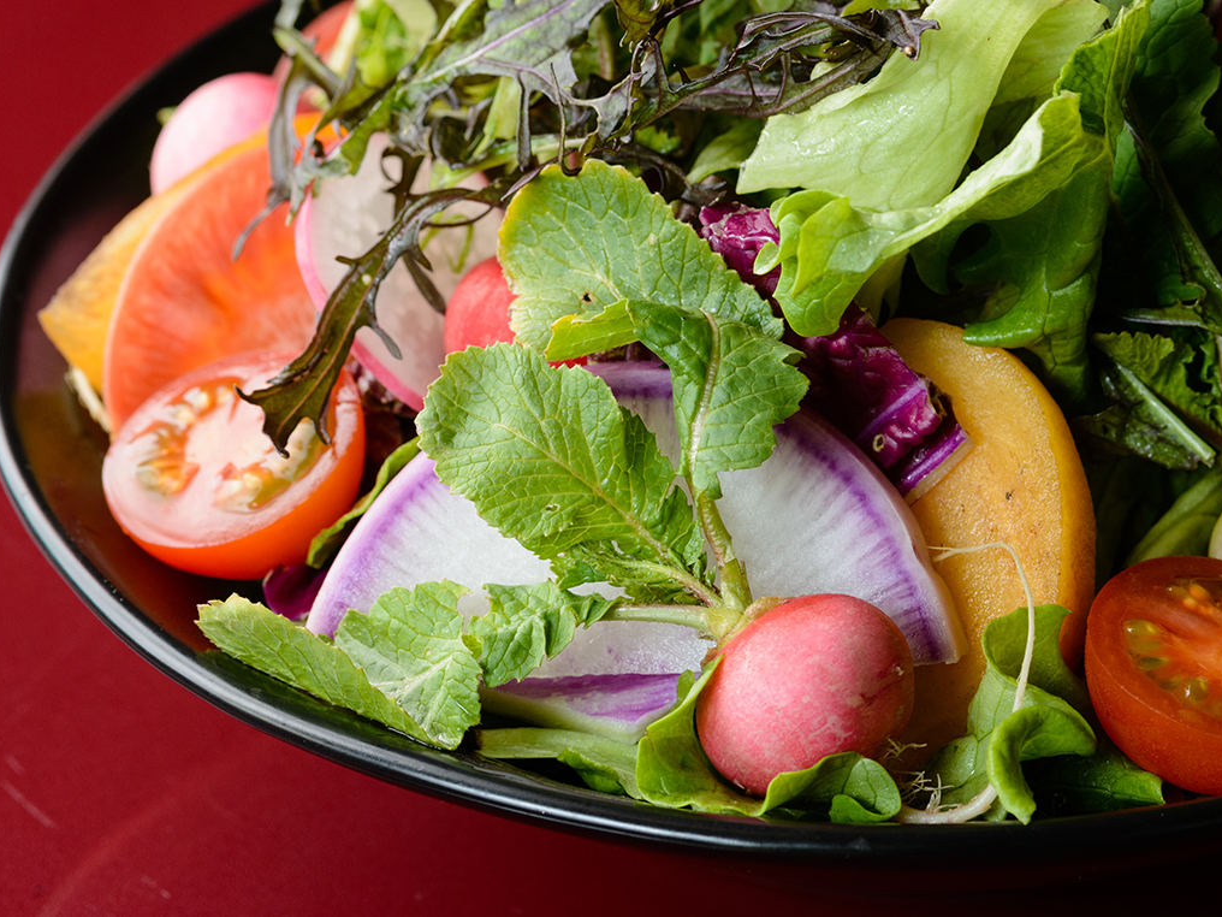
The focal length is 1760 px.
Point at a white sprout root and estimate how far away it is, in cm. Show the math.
Location: (1018, 702)
Endpoints: (948, 823), (1015, 551)
Apparent span = √((1015 - 948)² + (823 - 551)²) = 280 px
Actual span ≈ 2.8 cm
Distance from the camera = focal length · actual span / apparent span = 1760 · 2.8 / 280 = 17.6 cm
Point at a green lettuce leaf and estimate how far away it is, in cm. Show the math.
Location: (883, 237)
Endpoints: (779, 279), (1098, 137)
Apparent span = √((1098 - 779)² + (279 - 137)²) = 349 px
Actual span ≈ 3.7 cm
Distance from the camera = focal length · actual span / apparent span = 1760 · 3.7 / 349 = 18.7 cm
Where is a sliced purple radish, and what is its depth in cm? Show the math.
Location: (758, 507)
Endpoints: (337, 560), (919, 536)
Apparent span = √((919 - 337)² + (560 - 536)²) = 582 px
Actual span ≈ 6.5 cm
Distance from the camera = focal length · actual span / apparent span = 1760 · 6.5 / 582 = 19.7 cm
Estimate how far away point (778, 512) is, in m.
0.194
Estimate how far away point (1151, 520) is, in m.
0.220
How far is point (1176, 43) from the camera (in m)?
0.199
